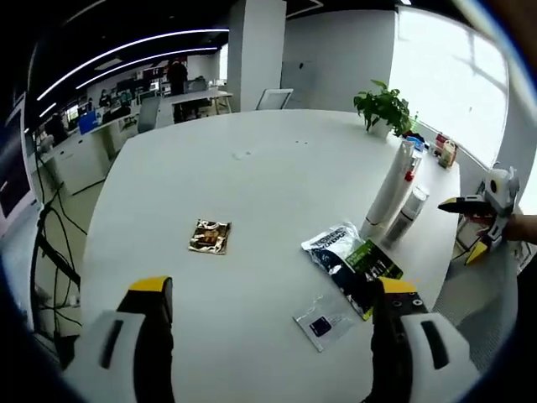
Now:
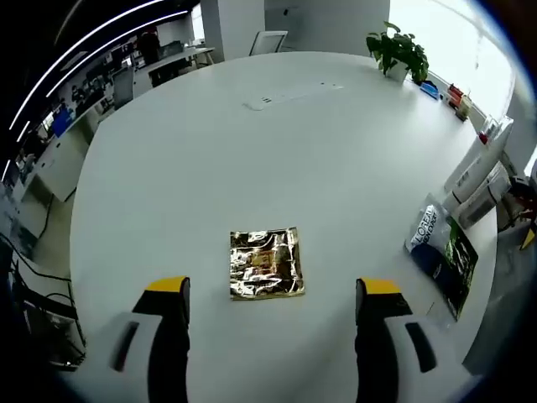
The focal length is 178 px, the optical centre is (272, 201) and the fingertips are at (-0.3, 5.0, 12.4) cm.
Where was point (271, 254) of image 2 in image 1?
[213, 233]
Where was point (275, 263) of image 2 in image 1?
[214, 237]
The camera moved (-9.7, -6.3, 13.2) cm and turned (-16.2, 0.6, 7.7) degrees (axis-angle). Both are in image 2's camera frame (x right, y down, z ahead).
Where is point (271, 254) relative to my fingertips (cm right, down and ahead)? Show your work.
In image 1: (213, 233)
Lens distortion: small
Without the rotation = (213, 233) rotated by (16.2, -0.6, -7.7) degrees = (213, 190)
Disparity in y = 190 − 254 = -64 px
Pixels from centre = 190 − 201 = -11 px
Depth = (focal length × move down − pixels from centre × move ahead) ÷ disparity = (178 × (-6.3) − (-11) × 13.2) ÷ (-64) = (-1121.4 − (-145.2)) ÷ (-64) = -976.2 ÷ (-64) = 15.3 cm
Right of the camera ≈ -0.1 cm
Down from the camera ≈ 4.7 cm
From the fingertips = (right, down, depth) − fingertips = (-0.1, 4.7, 15.3) − (-0.3, 5.0, 12.4) = (0.2, -0.3, 2.9) cm
Between the fingers? no
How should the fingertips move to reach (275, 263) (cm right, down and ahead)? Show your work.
In image 1: (214, 237)
Lens distortion: small
Without the rotation = (214, 237) rotated by (16.2, -0.6, -7.7) degrees = (215, 194)
Disparity in y = 194 − 263 = -69 px
Pixels from centre = 194 − 201 = -7 px
Depth = (focal length × move down − pixels from centre × move ahead) ÷ disparity = (178 × (-6.3) − (-7) × 13.2) ÷ (-69) = (-1121.4 − (-92.4)) ÷ (-69) = -1029 ÷ (-69) = 14.9 cm
Right of the camera ≈ 0.3 cm
Down from the camera ≈ 5.4 cm
From the fingertips = (right, down, depth) − fingertips = (0.3, 5.4, 14.9) − (-0.3, 5.0, 12.4) = (0.6, 0.4, 2.5) cm
Between the fingers? no
